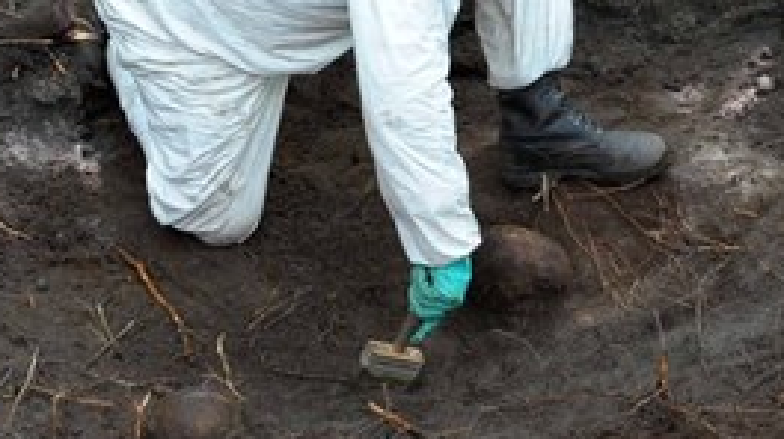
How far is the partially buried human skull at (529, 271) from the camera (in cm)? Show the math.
Endpoints: (473, 271), (574, 271)
Physical span: about 23.6 cm
Span in the image = 574 - 473 = 101 px
Focal length: about 1920 px
Depth = focal length * physical span / span in the image = 1920 * 23.6 / 101 = 448.6 cm
